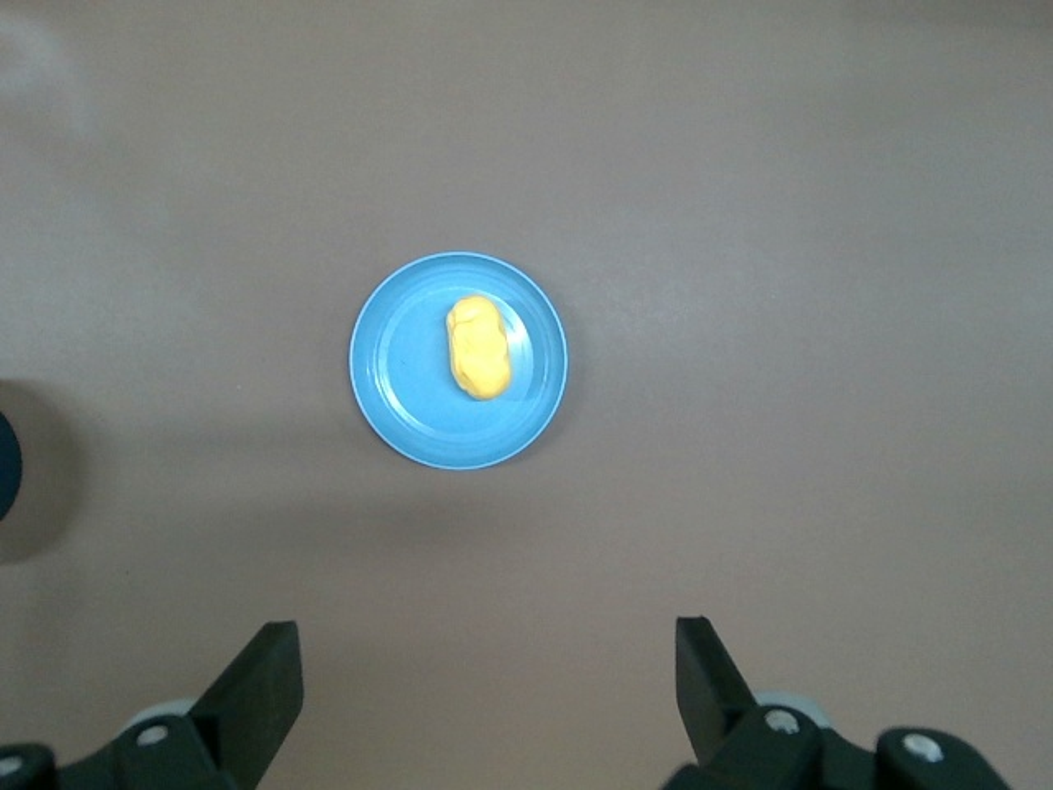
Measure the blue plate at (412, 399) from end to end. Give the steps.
Real span ≈ 19.8 cm
Edges: (410, 264), (507, 458)
Span in the image = √((507 - 410)² + (458 - 264)²) = 217 px
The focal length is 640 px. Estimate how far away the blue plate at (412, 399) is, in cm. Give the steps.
Depth = focal length × real span / span in the image = 640 × 19.8 / 217 = 58.4 cm
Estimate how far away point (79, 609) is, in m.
0.609
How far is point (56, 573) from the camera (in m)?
0.606
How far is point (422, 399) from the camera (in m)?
0.593
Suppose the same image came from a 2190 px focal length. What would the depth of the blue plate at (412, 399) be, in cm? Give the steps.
Depth = focal length × real span / span in the image = 2190 × 19.8 / 217 = 199.8 cm
